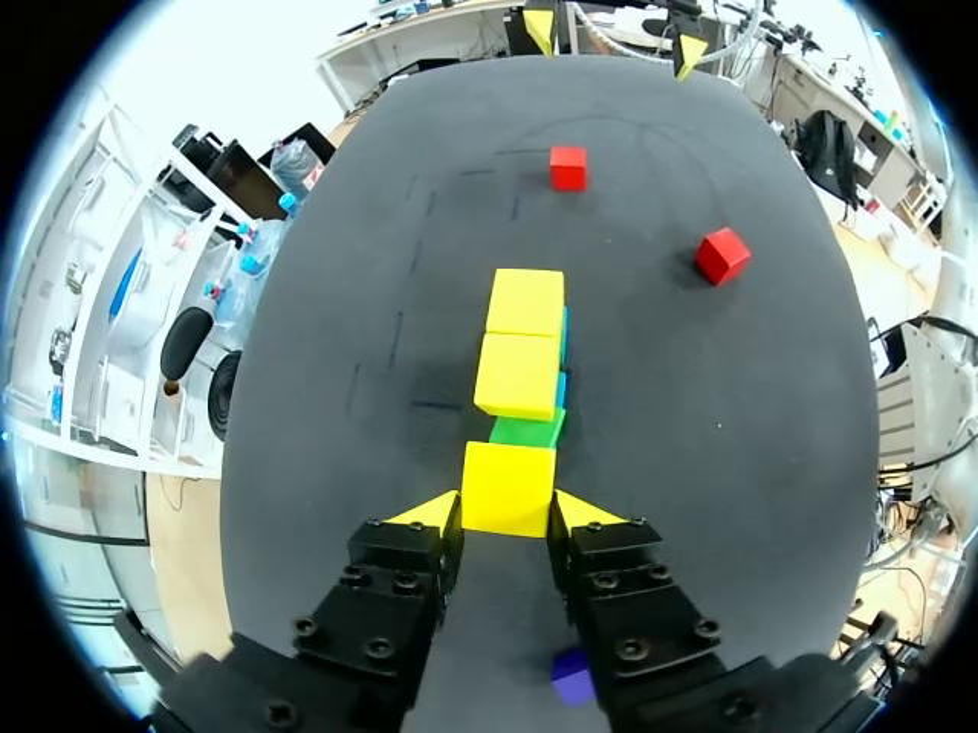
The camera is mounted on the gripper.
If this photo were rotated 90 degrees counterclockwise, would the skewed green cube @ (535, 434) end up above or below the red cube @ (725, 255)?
Below
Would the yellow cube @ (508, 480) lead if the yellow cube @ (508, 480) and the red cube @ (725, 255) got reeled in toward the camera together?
Yes
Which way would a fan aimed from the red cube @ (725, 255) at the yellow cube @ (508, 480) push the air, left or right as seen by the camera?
Left
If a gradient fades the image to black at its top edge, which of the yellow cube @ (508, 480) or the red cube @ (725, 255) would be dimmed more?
The red cube
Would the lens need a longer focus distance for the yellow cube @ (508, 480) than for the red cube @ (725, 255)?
No
